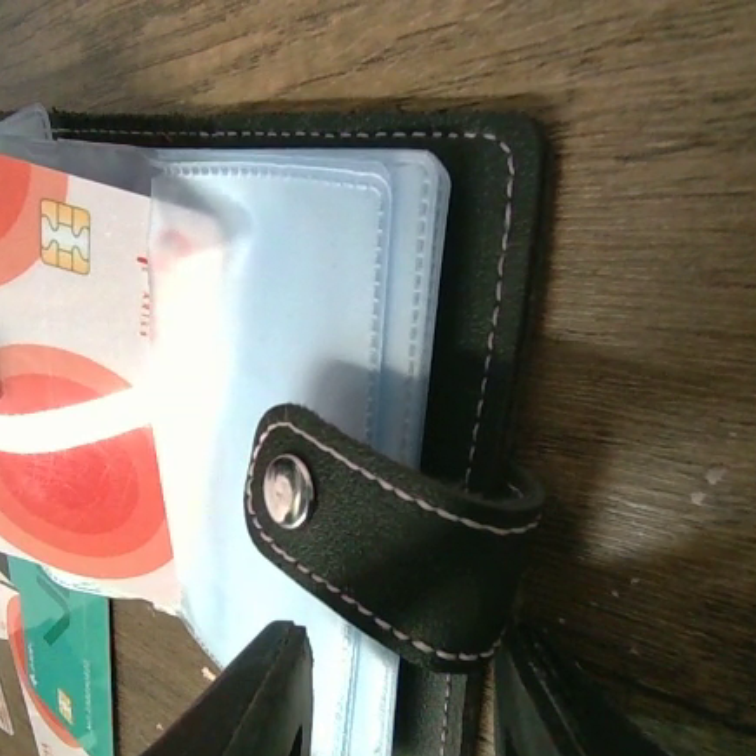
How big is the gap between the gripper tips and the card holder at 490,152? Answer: Around 0.068 m
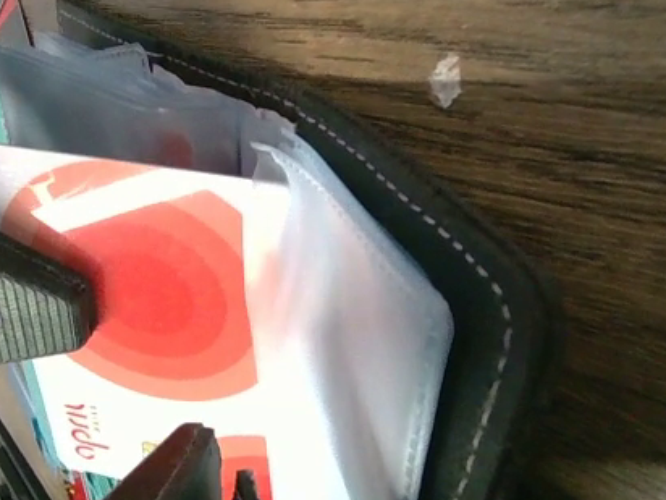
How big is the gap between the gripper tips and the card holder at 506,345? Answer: Around 0.042 m
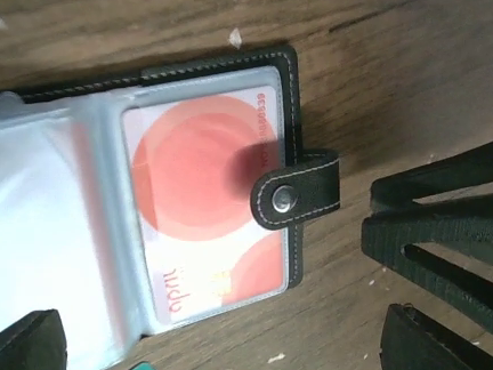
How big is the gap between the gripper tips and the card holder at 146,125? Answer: Around 0.073 m
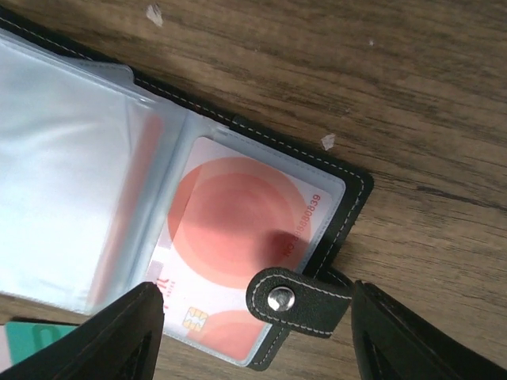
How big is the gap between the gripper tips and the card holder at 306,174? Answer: Around 0.048 m
